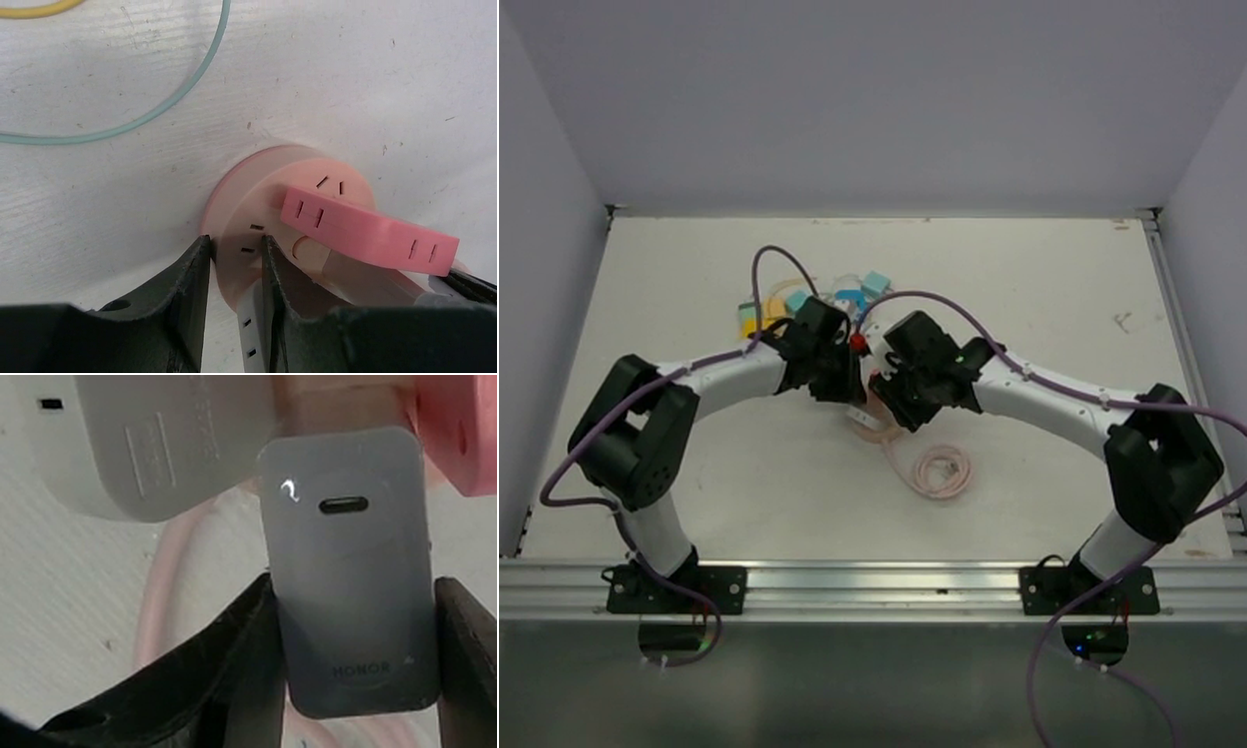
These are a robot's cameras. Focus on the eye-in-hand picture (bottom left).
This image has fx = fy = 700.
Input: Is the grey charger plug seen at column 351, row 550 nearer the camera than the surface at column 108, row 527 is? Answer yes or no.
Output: yes
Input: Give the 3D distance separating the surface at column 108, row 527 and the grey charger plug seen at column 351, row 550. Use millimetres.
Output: approx. 119 millimetres
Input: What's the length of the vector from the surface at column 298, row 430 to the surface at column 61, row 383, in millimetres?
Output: approx. 43 millimetres
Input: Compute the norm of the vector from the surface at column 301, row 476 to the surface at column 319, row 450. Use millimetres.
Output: approx. 5 millimetres
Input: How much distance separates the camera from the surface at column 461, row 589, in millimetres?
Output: approx. 129 millimetres
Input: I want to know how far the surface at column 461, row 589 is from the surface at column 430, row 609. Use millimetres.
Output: approx. 10 millimetres
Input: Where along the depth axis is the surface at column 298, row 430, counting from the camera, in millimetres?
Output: approx. 122 millimetres
